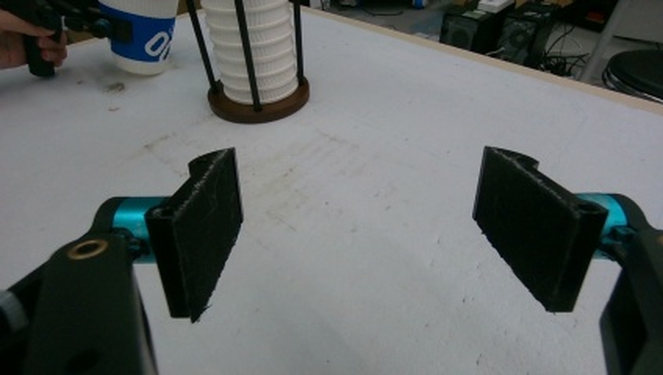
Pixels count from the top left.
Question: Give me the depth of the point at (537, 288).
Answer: 3.3 in

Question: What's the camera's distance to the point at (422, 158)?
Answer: 11.3 in

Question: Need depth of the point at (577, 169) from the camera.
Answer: 10.7 in

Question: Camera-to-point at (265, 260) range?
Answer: 8.5 in

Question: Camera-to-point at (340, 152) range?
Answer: 11.6 in

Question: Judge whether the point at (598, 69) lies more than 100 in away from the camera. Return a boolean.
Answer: false

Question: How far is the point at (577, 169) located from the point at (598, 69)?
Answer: 72.7 in

